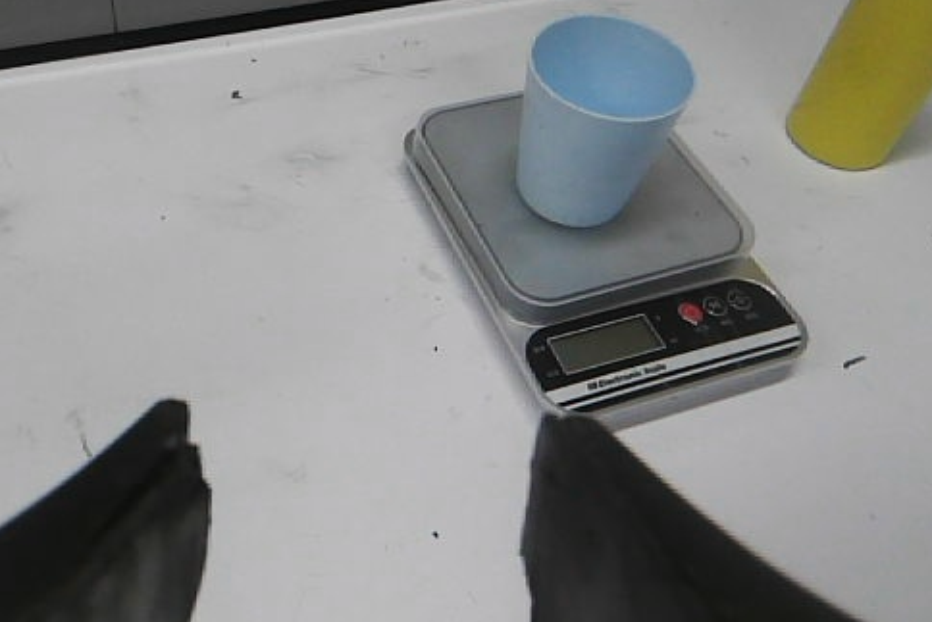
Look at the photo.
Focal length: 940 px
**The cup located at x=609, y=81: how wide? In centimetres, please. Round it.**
around 7 cm

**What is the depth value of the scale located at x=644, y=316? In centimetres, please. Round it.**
around 46 cm

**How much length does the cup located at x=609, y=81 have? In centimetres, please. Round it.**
around 10 cm

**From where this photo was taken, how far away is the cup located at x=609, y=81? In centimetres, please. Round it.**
around 46 cm

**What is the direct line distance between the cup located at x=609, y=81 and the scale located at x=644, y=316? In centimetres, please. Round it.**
around 12 cm

